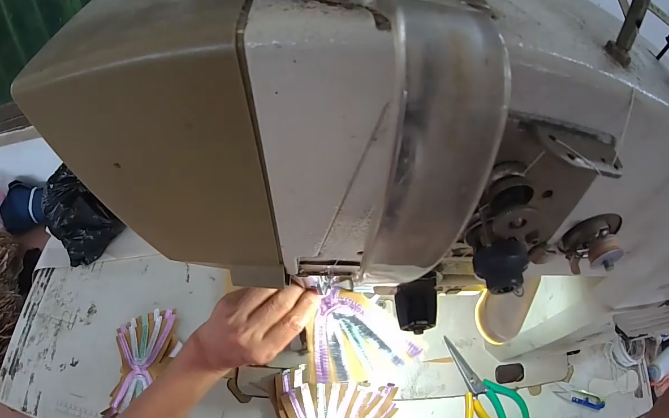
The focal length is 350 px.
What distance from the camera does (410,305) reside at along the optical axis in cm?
16.2

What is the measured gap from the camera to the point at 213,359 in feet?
0.915

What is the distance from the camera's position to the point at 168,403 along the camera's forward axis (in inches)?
10.32

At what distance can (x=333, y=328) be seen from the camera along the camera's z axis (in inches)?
11.09

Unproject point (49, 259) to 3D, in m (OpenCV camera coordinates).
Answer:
(-0.536, 0.085, 0.489)

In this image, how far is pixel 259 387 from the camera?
1.305ft

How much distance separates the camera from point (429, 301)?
162mm

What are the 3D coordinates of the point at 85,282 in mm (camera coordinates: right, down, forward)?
(-424, 120, 473)

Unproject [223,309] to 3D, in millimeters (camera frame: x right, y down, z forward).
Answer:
(-90, 82, 266)

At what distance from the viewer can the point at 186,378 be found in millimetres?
270

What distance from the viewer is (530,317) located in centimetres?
35.4

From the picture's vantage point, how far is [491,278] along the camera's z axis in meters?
0.116
